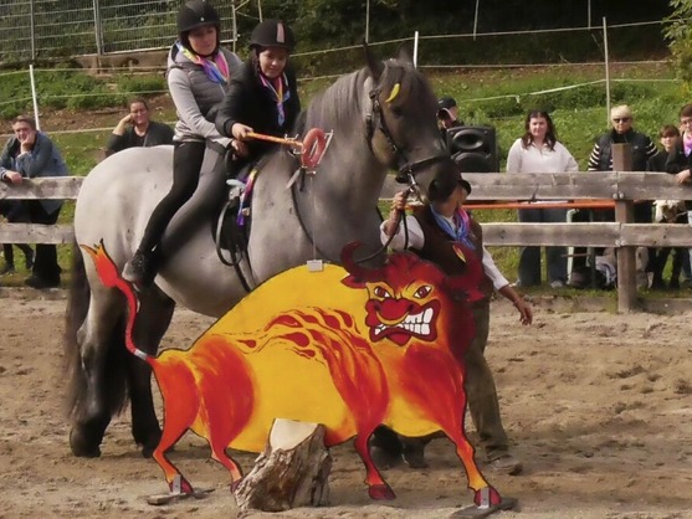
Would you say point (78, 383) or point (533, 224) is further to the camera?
point (533, 224)

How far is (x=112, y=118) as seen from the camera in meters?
24.5

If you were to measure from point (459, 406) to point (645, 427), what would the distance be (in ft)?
7.64

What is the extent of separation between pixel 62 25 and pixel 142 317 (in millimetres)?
21404

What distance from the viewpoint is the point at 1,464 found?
8.28 m

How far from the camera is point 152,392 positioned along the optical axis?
9593mm

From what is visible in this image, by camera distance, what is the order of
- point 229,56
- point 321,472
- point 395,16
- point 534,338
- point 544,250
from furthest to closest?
point 395,16 → point 544,250 → point 534,338 → point 229,56 → point 321,472

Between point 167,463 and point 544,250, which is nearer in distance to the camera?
point 167,463

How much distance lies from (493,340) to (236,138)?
4.52 m

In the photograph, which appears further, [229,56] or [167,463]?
[229,56]

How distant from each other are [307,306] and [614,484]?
1.81 metres

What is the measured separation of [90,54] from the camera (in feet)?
93.1

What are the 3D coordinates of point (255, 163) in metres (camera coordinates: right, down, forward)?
(-0.48, -0.51, 7.85)

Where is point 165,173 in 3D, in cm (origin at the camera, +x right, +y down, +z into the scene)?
(-103, -49, 849)

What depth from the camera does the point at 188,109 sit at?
8.15m

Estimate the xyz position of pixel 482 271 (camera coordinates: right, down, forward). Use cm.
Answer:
(64, 6, 695)

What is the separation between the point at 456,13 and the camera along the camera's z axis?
96.8 feet

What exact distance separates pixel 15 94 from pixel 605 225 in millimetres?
16706

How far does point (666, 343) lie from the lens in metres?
11.1

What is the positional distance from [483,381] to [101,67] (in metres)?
21.4

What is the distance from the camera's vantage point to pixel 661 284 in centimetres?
1306

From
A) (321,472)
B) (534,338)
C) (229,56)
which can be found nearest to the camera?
(321,472)

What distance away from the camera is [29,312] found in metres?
14.0
